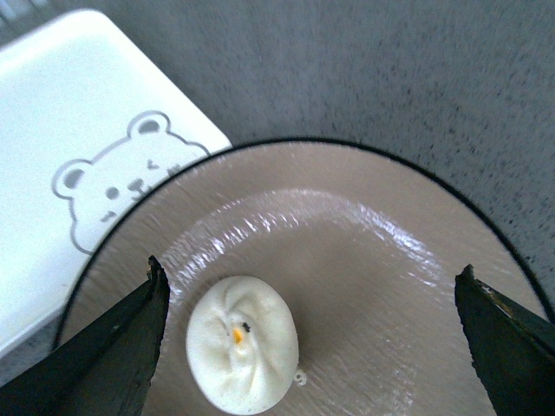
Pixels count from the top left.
- the plate at [361, 240] forward offset from fingertips along the gripper's pointing direction: 7.5 centimetres
- the plate at [361, 240] side relative to gripper (left/right): right
